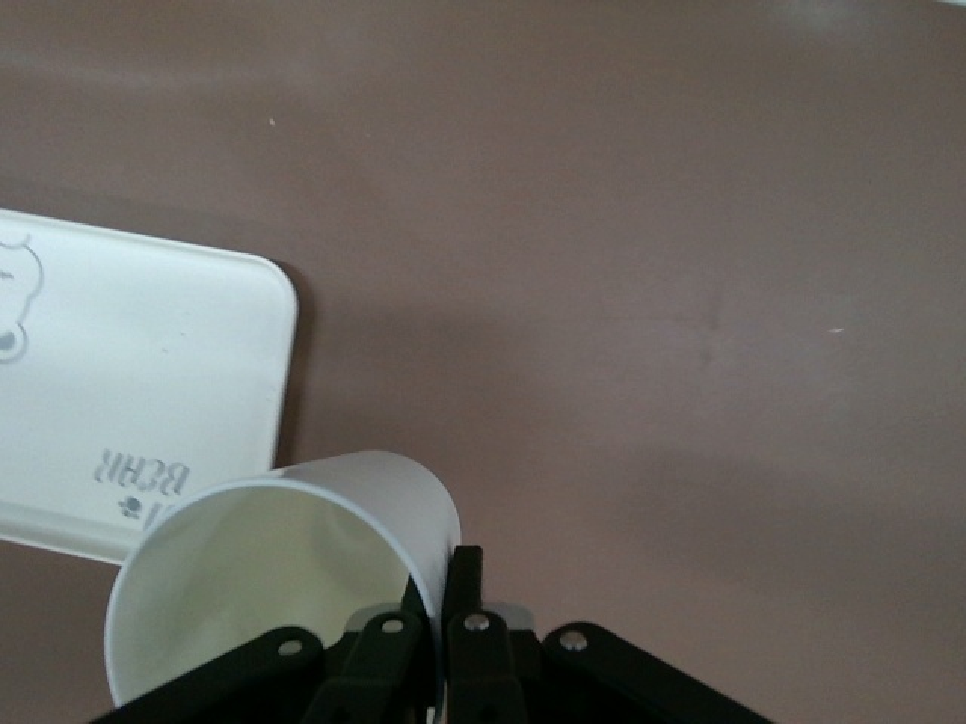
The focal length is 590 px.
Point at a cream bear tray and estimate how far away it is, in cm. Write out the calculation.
Pixel: (145, 347)
Edges: (100, 559), (152, 239)
Apparent span = √((152 − 100)² + (559 − 239)²) = 324 px
True span ≈ 22.0 cm
Distance = focal length × true span ÷ apparent span = 590 × 22.0 ÷ 324 = 40.1 cm
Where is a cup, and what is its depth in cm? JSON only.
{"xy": [307, 543], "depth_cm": 19.7}
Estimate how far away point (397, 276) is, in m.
0.378
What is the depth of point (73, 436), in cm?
39.8
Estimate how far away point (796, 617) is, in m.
0.369
